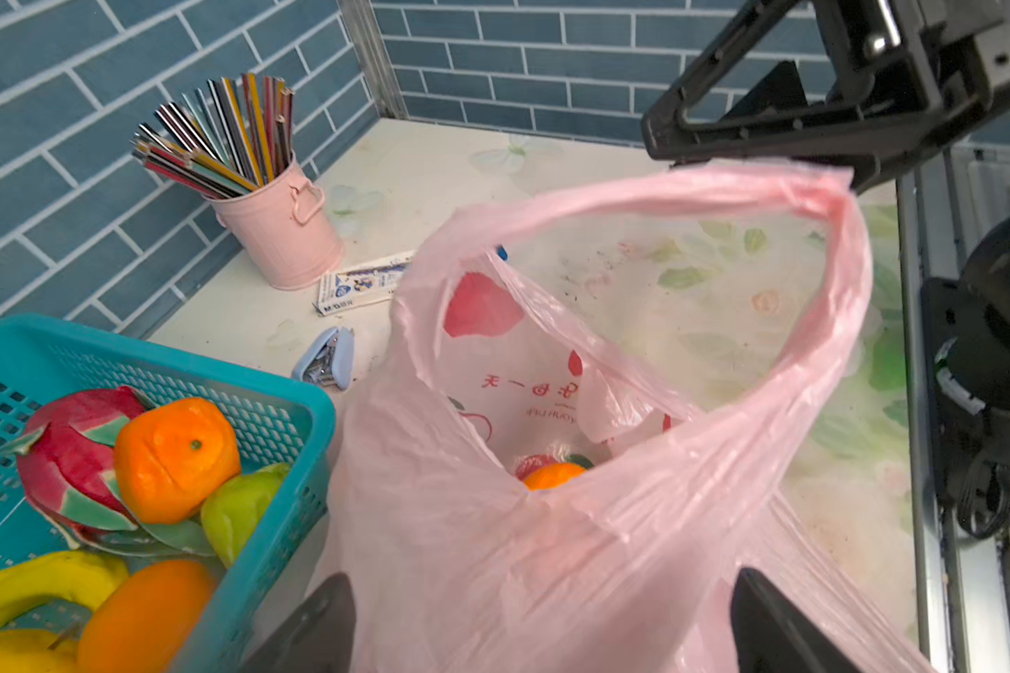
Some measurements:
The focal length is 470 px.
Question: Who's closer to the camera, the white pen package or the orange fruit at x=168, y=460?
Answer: orange fruit

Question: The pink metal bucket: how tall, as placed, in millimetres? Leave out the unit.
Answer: 103

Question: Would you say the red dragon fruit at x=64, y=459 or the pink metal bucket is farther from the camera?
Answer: pink metal bucket

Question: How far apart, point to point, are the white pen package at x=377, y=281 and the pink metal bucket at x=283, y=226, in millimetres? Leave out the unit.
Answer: 102

